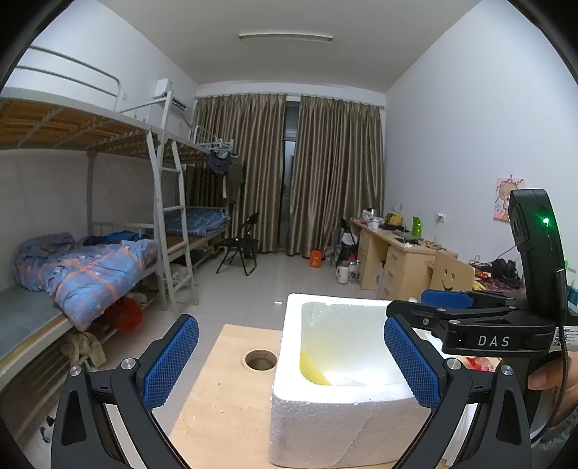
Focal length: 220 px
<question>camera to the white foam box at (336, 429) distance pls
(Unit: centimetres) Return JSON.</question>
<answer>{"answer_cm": 13.2}</answer>
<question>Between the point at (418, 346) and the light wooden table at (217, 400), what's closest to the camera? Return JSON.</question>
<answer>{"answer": "point at (418, 346)"}</answer>
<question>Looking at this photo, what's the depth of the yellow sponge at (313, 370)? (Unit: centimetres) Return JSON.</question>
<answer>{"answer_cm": 25.4}</answer>
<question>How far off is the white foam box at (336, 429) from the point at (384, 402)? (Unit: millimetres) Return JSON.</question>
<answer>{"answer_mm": 47}</answer>
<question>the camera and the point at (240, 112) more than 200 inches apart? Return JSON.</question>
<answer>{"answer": false}</answer>
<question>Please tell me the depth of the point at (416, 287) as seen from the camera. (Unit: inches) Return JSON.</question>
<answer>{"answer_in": 60.2}</answer>
